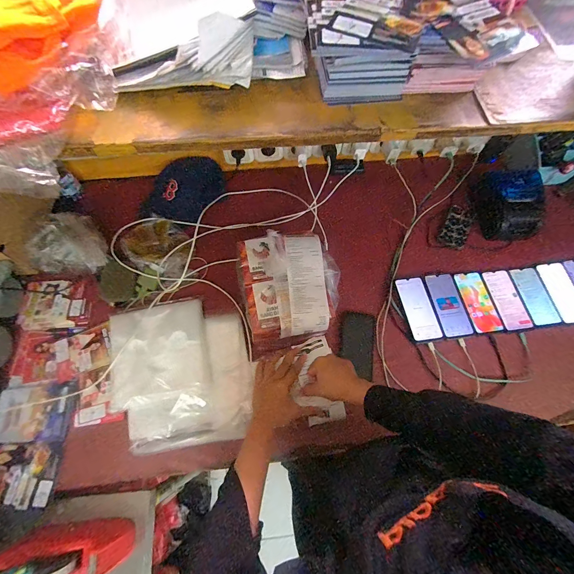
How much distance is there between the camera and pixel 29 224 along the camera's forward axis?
0.68m

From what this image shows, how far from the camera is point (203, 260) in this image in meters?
0.76

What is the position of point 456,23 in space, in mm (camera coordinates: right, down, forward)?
(201, -312, 342)

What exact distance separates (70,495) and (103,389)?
200mm

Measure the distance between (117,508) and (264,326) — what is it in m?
0.47

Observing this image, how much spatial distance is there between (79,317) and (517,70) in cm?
96.7

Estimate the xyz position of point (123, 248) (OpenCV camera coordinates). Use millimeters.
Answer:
(-410, -96, 706)

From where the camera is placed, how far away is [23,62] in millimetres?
323

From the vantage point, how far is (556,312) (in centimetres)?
74.1

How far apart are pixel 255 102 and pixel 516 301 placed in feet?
2.53

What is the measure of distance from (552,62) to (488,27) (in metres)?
0.17

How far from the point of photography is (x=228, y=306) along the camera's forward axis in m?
0.69

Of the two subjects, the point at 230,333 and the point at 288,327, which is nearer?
the point at 288,327

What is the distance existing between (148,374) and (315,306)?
39.7cm

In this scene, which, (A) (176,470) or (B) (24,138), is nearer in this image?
(B) (24,138)

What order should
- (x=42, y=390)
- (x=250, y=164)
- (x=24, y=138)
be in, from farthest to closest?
(x=250, y=164)
(x=42, y=390)
(x=24, y=138)

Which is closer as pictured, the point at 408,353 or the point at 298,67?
the point at 298,67

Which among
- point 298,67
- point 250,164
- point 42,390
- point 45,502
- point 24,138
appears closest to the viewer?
point 24,138

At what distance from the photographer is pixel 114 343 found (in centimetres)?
63.8

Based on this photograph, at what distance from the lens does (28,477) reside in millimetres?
549

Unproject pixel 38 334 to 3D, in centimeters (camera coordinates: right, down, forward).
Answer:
(-59.0, 11.3, 66.7)

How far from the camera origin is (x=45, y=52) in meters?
0.33

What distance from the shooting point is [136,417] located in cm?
58.2
